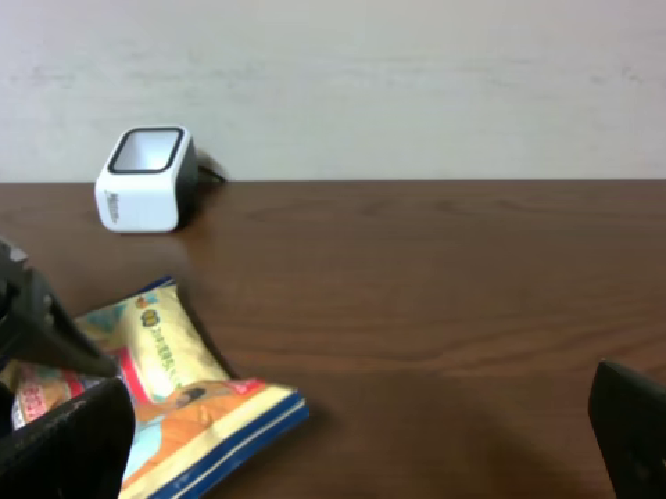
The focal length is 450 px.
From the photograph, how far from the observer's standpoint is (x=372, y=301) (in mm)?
385

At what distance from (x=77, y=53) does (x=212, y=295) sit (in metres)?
0.377

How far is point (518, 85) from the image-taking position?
1.769 ft

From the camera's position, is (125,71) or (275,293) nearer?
(275,293)

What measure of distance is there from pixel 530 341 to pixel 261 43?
438 mm

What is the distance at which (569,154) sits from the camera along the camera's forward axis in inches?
22.77

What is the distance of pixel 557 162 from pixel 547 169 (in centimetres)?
1.5

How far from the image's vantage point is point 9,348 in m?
0.224

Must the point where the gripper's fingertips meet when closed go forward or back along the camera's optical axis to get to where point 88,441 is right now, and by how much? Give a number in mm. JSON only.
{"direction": "back", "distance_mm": 19}

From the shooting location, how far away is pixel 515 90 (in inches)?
21.39

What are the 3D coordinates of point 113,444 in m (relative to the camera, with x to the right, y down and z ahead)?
(-0.040, 0.036, 0.083)

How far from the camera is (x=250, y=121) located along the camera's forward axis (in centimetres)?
58.1

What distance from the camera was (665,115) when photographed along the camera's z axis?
1.794ft

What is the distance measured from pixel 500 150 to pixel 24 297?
1.759ft

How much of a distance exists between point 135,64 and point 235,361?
0.415m

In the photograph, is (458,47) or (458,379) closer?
(458,379)

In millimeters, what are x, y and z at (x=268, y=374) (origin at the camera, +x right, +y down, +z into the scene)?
(-45, 88, 319)

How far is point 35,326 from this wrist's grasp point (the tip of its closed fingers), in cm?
20.2

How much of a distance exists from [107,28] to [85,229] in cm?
23.9

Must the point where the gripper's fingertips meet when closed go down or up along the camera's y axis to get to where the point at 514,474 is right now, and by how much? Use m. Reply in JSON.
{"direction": "down", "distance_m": 0.091}

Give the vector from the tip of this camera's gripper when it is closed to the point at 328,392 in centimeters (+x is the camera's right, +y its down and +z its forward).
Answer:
(-0.6, 6.2, 20.8)

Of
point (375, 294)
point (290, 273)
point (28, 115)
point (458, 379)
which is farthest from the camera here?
point (28, 115)

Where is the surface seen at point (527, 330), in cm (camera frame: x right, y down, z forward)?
(15.3, 6.3, 34.5)

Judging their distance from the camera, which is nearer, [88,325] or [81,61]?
[88,325]

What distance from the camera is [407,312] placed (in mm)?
370

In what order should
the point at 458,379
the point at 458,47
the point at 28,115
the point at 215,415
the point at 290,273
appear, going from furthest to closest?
the point at 28,115 > the point at 458,47 > the point at 290,273 > the point at 458,379 > the point at 215,415

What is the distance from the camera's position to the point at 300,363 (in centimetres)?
32.7
